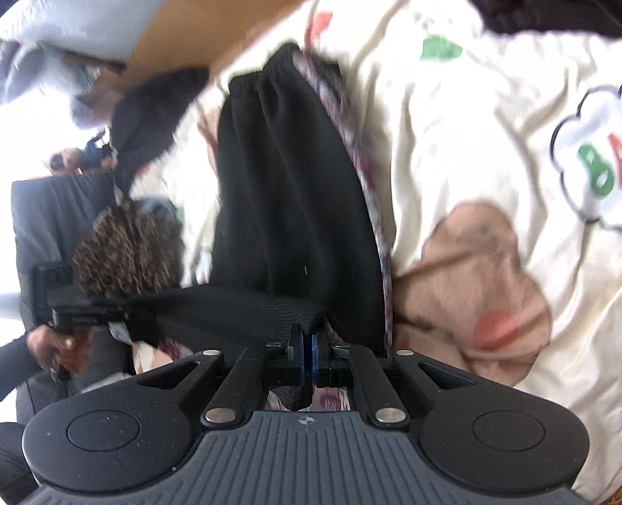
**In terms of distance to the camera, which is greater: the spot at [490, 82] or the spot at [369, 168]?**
the spot at [369, 168]

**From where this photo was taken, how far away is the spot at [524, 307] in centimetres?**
16.5 centimeters

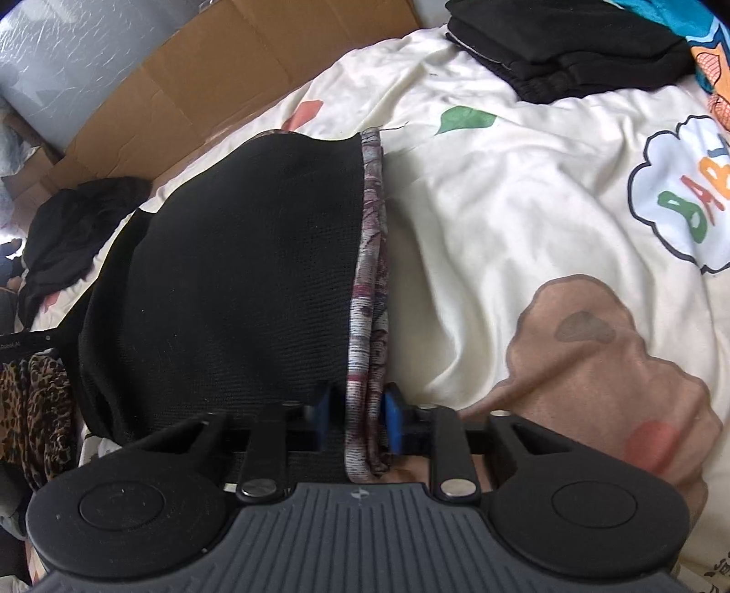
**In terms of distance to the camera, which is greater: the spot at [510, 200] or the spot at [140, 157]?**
the spot at [140, 157]

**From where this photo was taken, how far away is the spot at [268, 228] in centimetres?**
18.3 centimeters

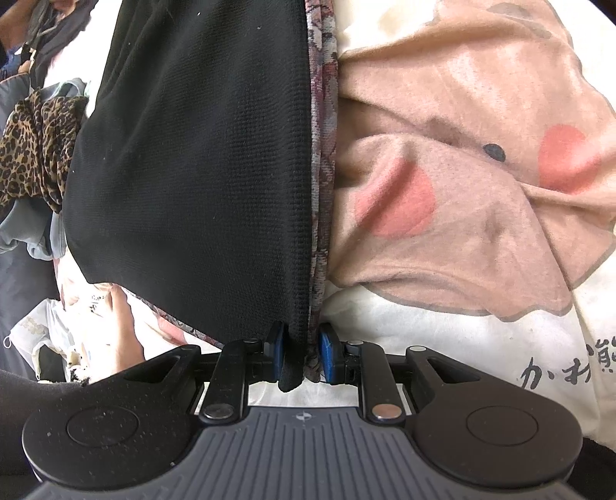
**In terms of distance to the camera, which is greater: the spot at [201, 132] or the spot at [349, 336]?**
the spot at [349, 336]

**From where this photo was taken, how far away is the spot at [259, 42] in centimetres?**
10.2 centimeters

